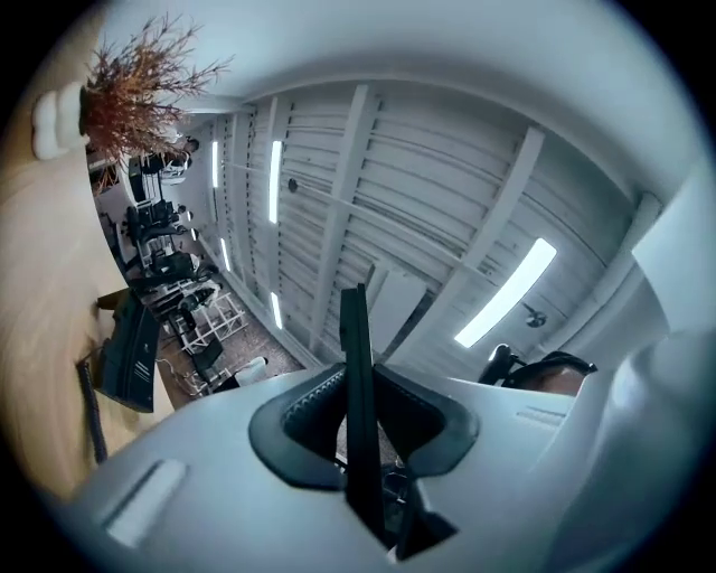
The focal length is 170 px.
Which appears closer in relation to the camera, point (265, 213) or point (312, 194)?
point (312, 194)

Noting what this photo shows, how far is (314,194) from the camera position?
254.6 centimetres

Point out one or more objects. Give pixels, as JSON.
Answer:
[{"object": "handset", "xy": [359, 381]}]

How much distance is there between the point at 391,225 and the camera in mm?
2059

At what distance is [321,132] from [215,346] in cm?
384.2

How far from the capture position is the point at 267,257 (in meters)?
3.66

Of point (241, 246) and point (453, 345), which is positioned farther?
point (241, 246)

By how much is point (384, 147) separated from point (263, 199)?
3.04 metres

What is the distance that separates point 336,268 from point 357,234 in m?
0.76

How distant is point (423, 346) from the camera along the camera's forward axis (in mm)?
2526

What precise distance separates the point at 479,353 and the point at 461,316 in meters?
0.68

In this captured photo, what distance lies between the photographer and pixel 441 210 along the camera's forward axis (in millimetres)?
1666

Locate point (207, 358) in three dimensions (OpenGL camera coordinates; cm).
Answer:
(-245.4, -124.5, -210.2)

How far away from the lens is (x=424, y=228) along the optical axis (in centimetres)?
185.7

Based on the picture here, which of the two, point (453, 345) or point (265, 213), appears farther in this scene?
point (265, 213)

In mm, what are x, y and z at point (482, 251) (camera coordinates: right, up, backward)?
(1183, 302, -1349)

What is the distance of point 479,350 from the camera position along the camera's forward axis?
6.525 ft

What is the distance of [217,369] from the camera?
11.303 feet
